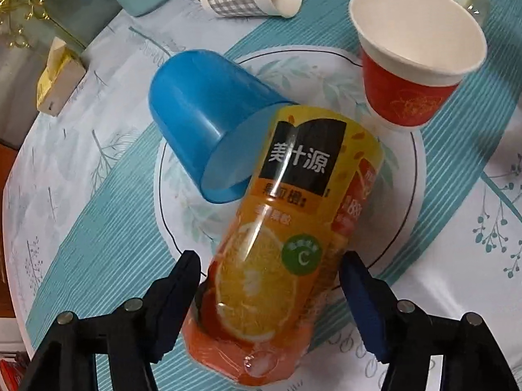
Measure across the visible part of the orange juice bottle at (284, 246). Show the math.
True size ~ 4.8 cm
Endpoints: (232, 223), (336, 269)
Size in the image = sqrt((336 - 232)**2 + (269 - 223)**2) = 114 px
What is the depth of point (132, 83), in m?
0.242
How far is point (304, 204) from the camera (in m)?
0.093
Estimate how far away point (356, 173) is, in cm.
9.7
